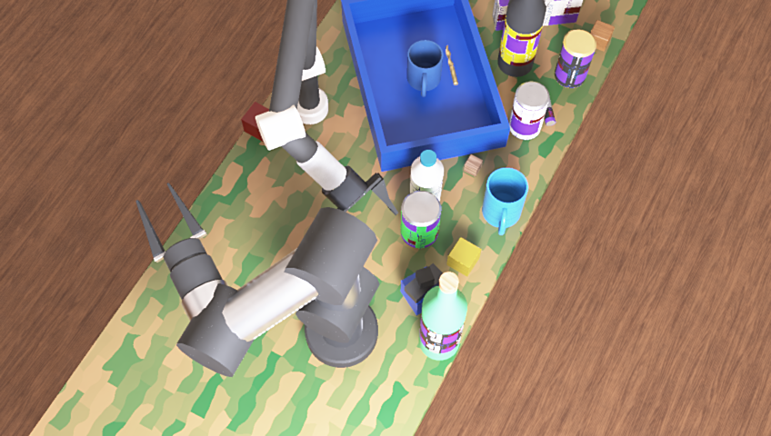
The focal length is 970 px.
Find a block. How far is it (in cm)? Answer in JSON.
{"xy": [602, 34], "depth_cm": 204.9}
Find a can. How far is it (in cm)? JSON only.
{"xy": [528, 110], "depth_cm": 188.2}
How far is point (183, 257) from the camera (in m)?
1.55
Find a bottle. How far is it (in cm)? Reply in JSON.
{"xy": [426, 173], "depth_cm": 180.5}
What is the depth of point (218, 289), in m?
1.53
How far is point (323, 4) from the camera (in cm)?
318.2
